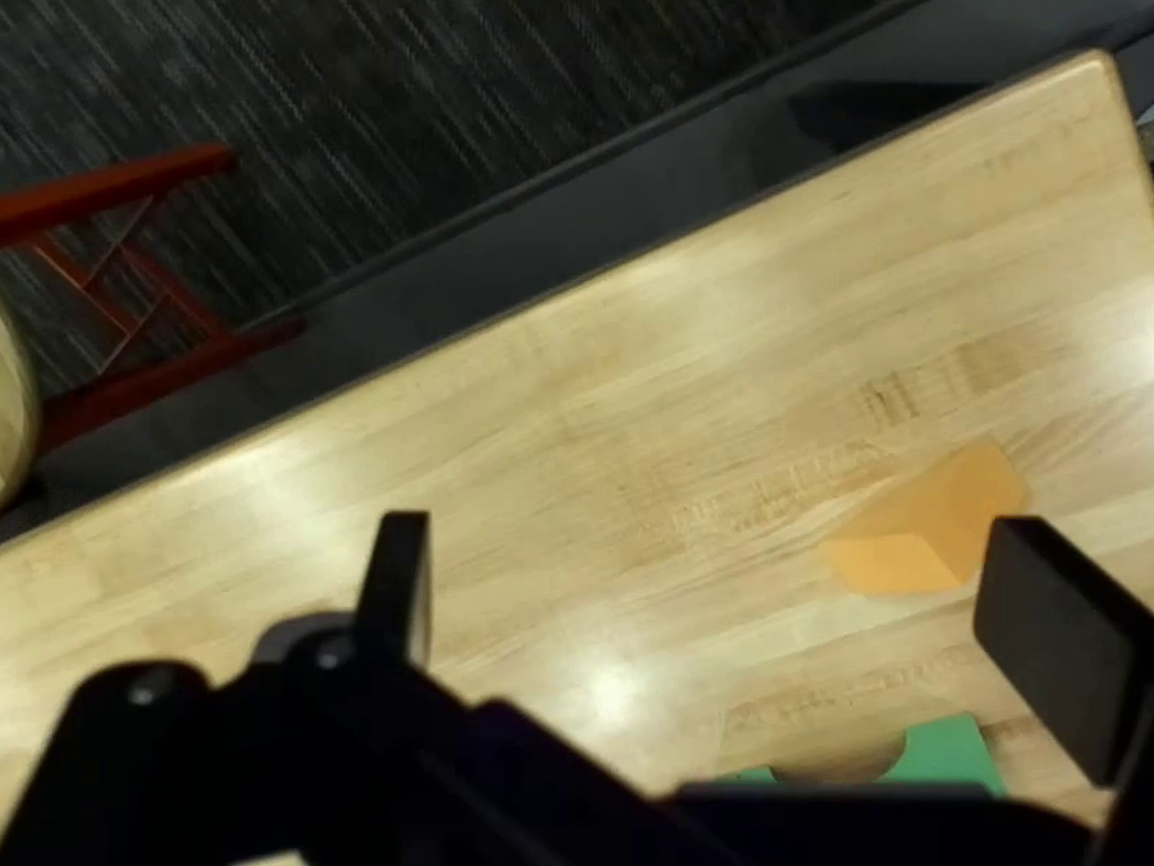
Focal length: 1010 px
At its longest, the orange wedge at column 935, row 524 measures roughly 0.101 m.
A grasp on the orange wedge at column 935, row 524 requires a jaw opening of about 0.059 m.
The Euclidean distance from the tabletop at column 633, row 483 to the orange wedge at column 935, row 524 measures 0.153 m.
